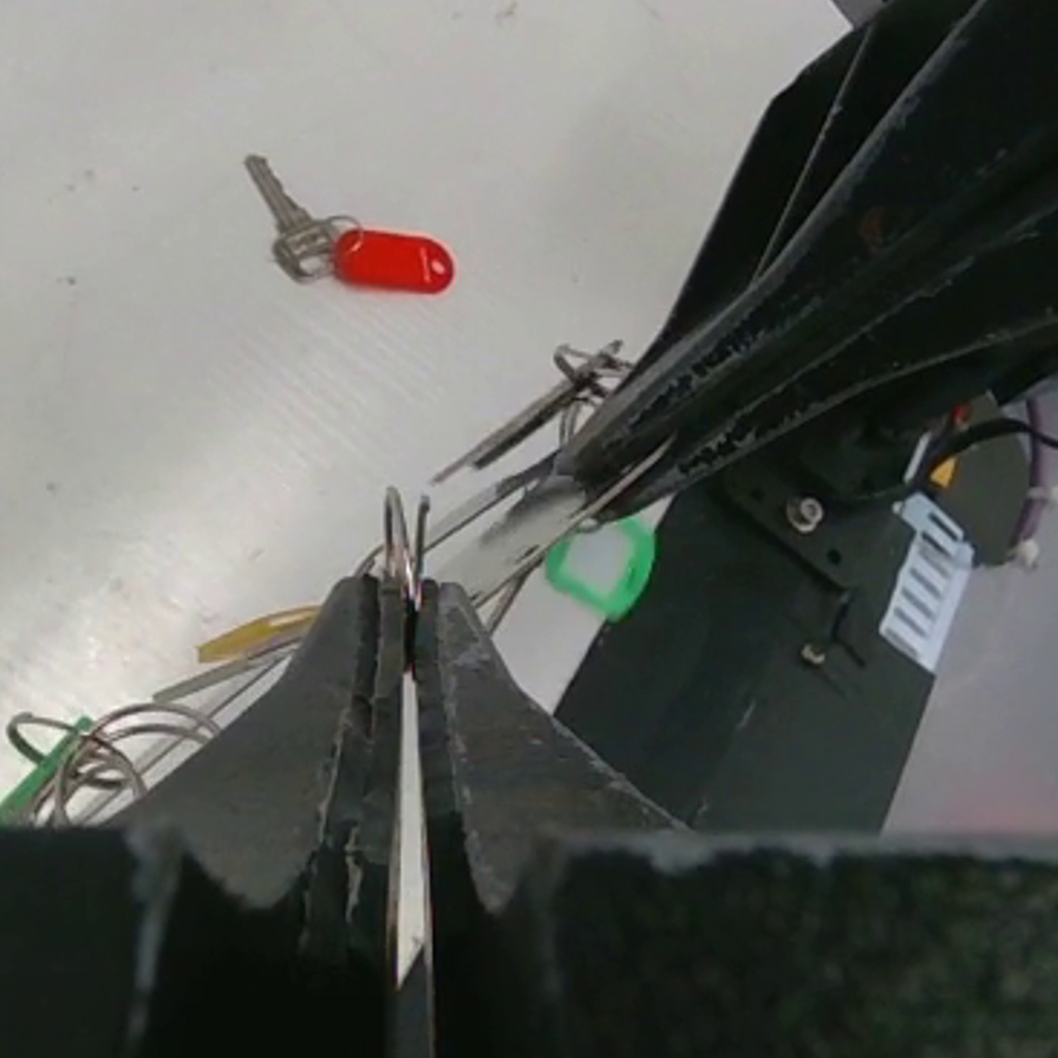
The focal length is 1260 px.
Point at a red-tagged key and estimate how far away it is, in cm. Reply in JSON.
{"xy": [379, 260], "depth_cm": 44.5}
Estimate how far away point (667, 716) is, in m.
0.429
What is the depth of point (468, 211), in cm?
47.6
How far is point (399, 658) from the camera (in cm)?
11.7
